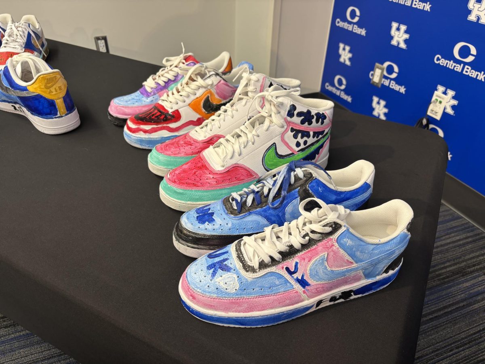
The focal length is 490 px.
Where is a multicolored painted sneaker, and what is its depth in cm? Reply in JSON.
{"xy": [298, 264], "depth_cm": 57.6}
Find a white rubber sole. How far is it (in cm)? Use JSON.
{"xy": [289, 310], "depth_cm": 57.8}
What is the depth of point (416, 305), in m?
0.617
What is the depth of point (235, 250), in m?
0.593
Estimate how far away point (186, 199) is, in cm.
72.2
